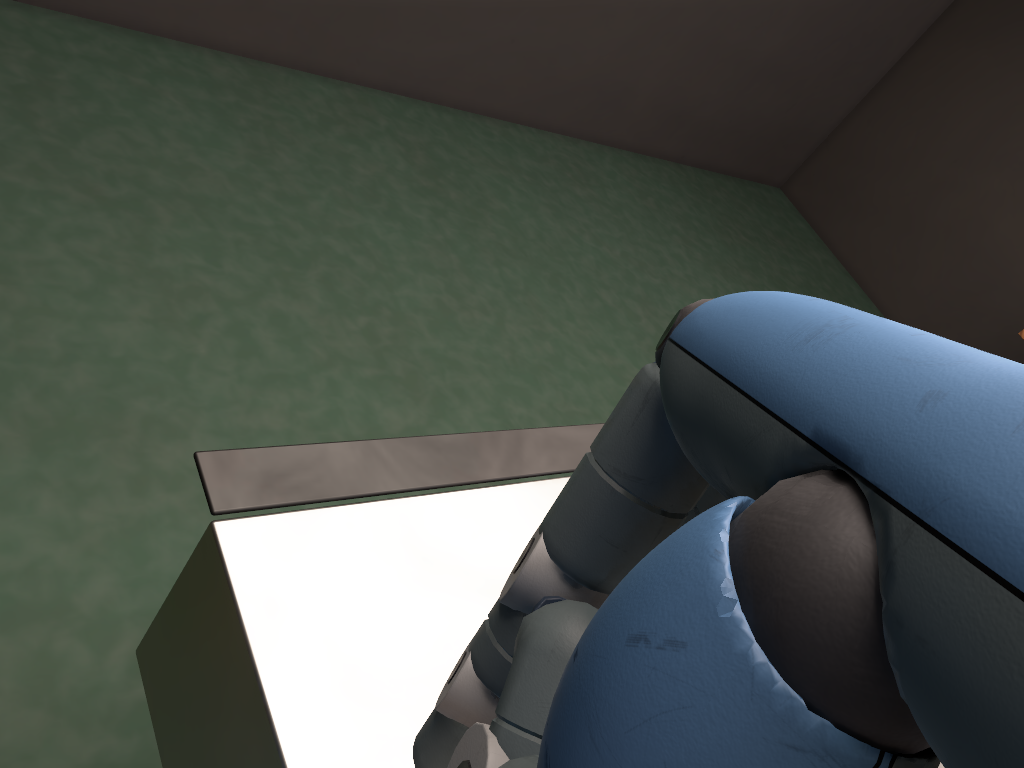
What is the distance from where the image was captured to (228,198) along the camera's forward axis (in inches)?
66.65

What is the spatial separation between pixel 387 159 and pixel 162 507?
1167mm

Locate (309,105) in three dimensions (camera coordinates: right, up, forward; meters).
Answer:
(-0.487, 0.670, 2.067)

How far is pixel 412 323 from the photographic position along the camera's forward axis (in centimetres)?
174.9

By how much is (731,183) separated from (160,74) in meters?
2.184

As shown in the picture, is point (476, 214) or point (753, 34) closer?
point (476, 214)

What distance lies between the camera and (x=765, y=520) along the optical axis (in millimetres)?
116

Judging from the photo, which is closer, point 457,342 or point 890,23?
point 457,342

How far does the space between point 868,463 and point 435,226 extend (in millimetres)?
1963

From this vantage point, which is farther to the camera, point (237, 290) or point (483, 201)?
point (483, 201)

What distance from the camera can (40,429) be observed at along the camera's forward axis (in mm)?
1178

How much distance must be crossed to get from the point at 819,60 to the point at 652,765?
3.307 metres

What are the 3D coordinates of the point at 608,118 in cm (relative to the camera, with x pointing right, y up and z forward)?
(31.3, 86.1, 278.6)

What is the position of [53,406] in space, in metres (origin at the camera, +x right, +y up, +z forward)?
(-0.646, -0.032, 1.210)

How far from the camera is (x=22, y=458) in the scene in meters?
1.139

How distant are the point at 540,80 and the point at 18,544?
1948mm

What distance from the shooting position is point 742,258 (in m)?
2.896

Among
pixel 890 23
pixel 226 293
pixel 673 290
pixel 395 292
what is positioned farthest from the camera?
pixel 890 23

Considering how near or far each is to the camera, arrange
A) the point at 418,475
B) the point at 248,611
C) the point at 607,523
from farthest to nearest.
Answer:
the point at 418,475
the point at 248,611
the point at 607,523

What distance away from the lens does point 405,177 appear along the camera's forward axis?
209.0 cm

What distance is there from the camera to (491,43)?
2.335 metres

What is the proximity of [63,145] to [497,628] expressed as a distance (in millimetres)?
1622

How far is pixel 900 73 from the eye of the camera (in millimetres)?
3213
